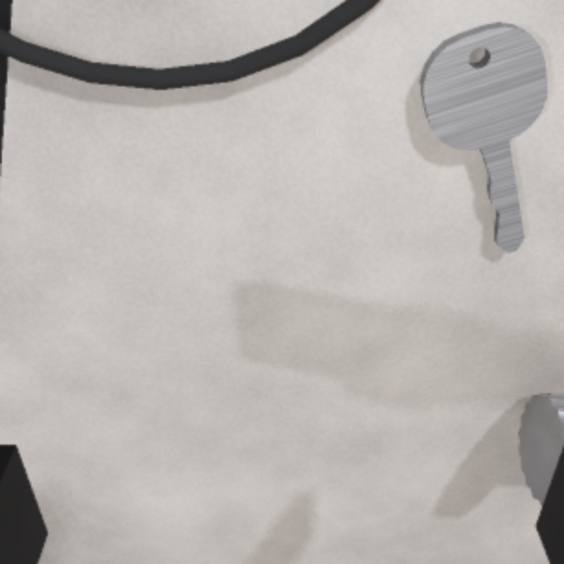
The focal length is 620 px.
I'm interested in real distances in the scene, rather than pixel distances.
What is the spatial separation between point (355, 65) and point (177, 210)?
0.164 feet

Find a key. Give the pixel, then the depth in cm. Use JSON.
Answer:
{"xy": [487, 107], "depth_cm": 12.1}

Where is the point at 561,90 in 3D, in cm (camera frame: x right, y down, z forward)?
(5.6, -3.8, 12.3)

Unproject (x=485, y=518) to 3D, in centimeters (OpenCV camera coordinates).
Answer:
(6.8, 7.8, 20.8)

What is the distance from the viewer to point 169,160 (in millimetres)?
132

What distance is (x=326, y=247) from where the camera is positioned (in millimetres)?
145

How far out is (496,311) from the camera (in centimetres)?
15.6

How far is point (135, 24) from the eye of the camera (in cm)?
11.6

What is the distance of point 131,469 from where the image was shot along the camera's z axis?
0.193 meters

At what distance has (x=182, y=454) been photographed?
18.9cm

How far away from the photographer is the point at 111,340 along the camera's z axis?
16.2 cm

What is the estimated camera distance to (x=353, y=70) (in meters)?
0.121
